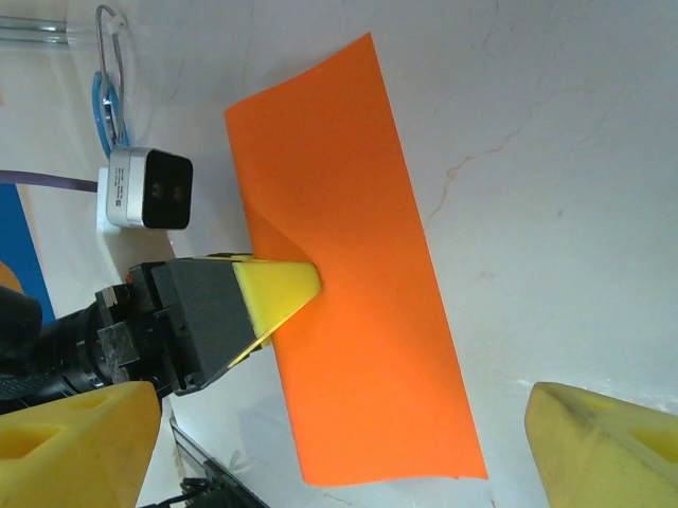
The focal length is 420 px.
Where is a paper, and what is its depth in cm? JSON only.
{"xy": [360, 318], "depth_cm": 21.3}
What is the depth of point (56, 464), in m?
0.063
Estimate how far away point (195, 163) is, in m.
0.361
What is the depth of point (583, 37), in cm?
11.2
